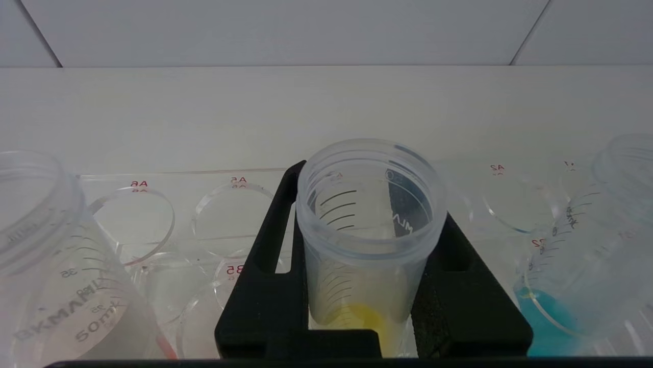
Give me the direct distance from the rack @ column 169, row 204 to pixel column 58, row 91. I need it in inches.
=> roughly 5.5in
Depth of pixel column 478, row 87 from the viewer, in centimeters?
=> roughly 27.6cm
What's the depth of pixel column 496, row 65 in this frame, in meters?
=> roughly 0.294m
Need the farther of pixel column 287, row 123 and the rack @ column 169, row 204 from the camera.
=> pixel column 287, row 123
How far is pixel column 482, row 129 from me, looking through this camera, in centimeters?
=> roughly 25.0cm
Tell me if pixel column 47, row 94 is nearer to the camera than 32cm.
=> yes
